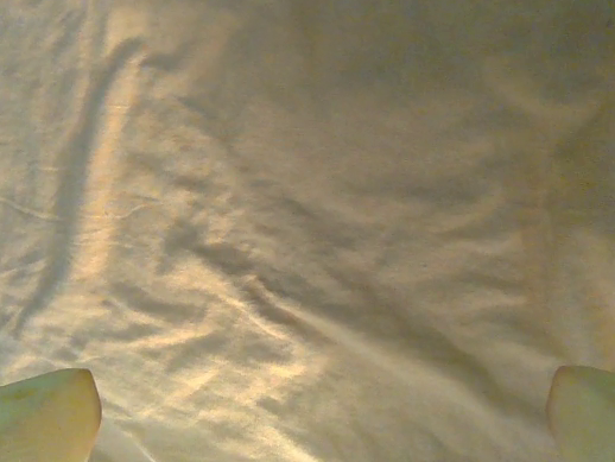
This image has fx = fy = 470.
Estimate the distance between the camera and the surface at x=157, y=424. Answer in millimetres.
Answer: 255
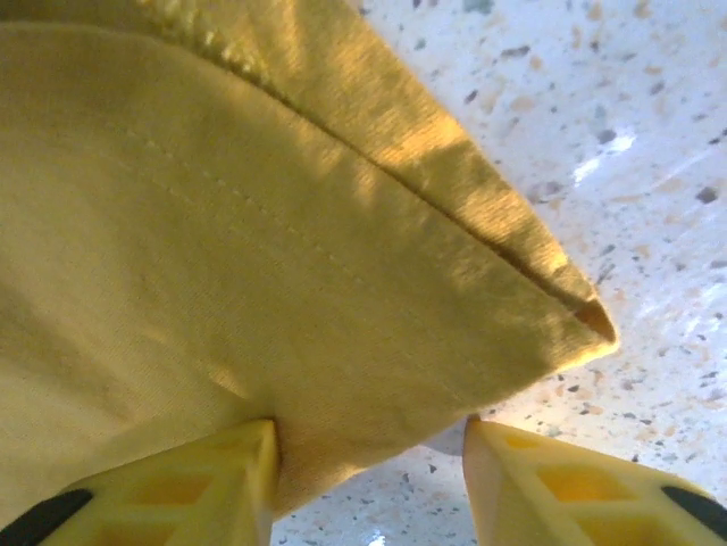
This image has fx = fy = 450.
Estimate the distance between the camera and the surface at x=613, y=214. Answer in millimetres.
Answer: 63
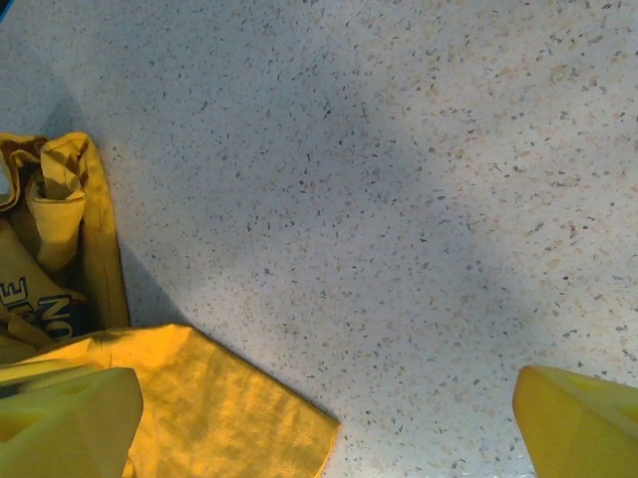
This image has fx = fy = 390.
Estimate the distance between the camera and the surface at x=109, y=28. Answer in millimetres.
Answer: 336
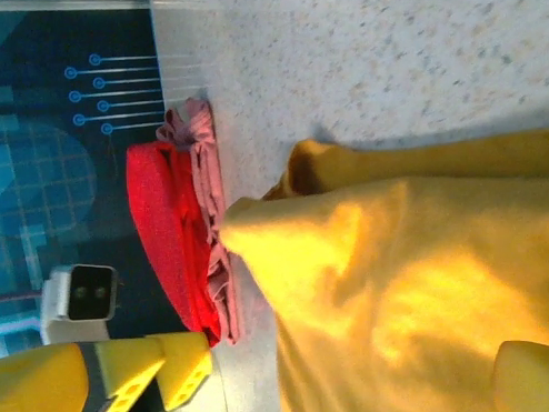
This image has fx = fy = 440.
Estimate the distance between the camera and the surface at x=90, y=200. Answer in millimetres.
Answer: 704
